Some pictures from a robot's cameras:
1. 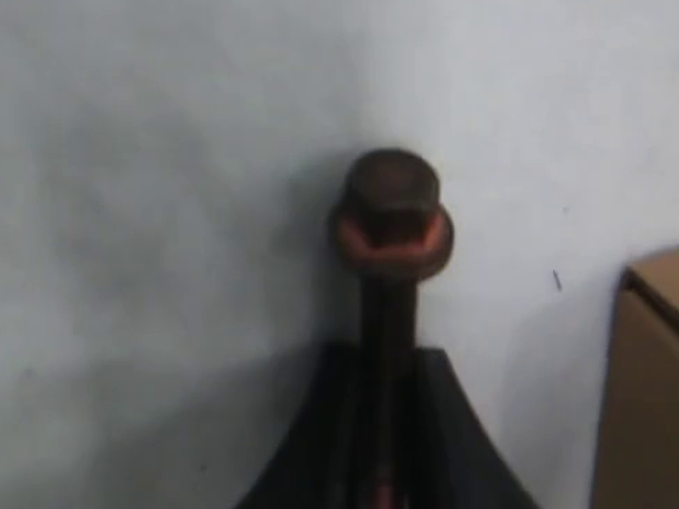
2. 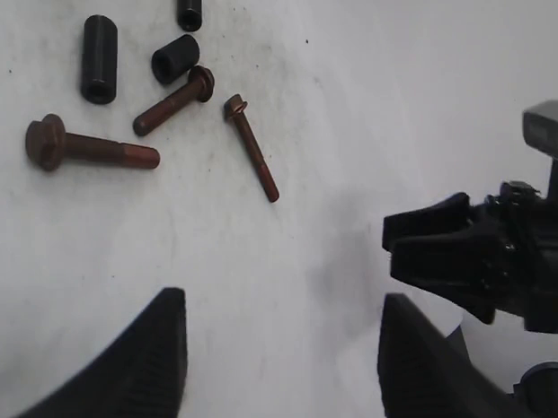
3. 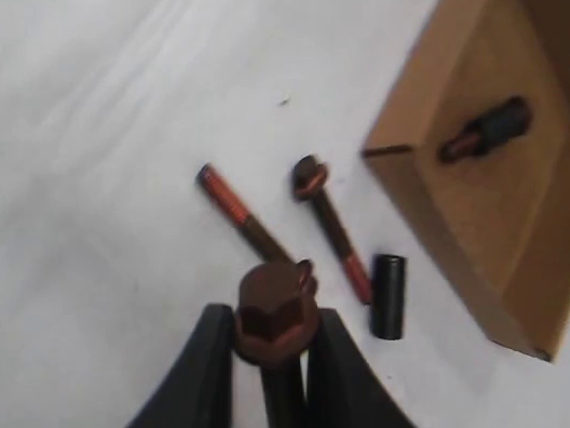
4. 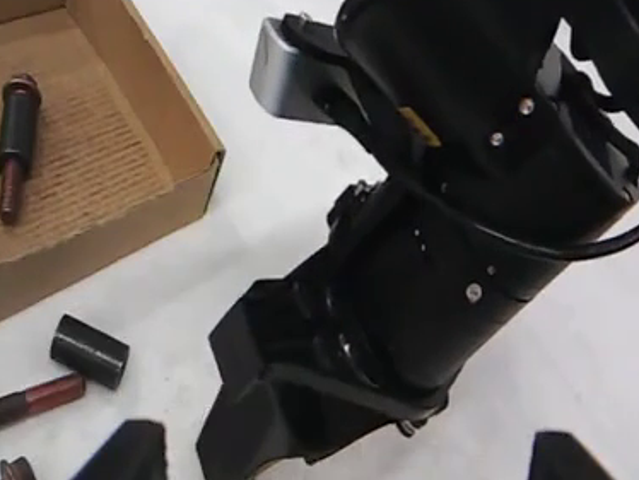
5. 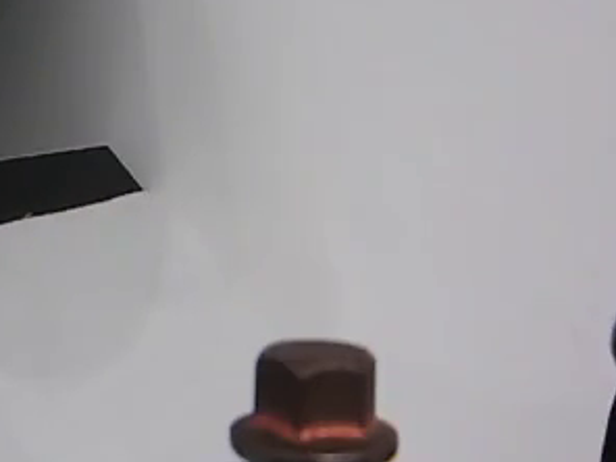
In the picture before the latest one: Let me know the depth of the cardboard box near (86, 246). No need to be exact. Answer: 36 centimeters
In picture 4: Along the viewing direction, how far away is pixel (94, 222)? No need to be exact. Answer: 36 centimeters
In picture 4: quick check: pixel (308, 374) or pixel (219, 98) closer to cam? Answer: Pixel (308, 374)
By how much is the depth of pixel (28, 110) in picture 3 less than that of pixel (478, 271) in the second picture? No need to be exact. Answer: 4 centimeters
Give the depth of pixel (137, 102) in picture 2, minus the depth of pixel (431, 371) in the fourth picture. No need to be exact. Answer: -8 centimeters
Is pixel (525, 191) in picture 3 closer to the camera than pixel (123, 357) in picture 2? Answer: Nope
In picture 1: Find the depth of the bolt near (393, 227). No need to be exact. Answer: 9 centimeters
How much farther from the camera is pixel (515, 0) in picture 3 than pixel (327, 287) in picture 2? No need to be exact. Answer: 7 centimeters
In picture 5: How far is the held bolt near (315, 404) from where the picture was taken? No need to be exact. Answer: 11 centimeters
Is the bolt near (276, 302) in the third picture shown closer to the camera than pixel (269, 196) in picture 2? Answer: Yep
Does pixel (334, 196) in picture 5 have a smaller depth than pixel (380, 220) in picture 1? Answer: Nope
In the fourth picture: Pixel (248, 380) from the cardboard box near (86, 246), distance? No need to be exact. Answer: 13 centimeters
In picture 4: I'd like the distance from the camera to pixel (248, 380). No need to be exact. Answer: 27 centimeters
